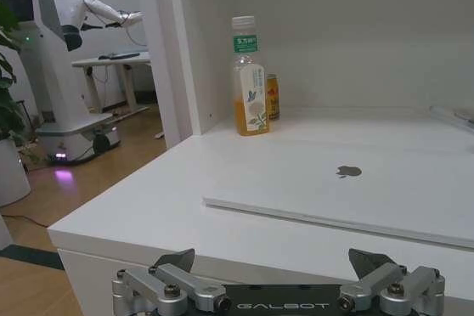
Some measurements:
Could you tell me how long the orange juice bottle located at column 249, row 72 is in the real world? 7.9 inches
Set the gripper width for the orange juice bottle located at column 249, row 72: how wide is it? 2.2 inches
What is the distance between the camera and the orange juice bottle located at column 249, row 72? 22.7 inches
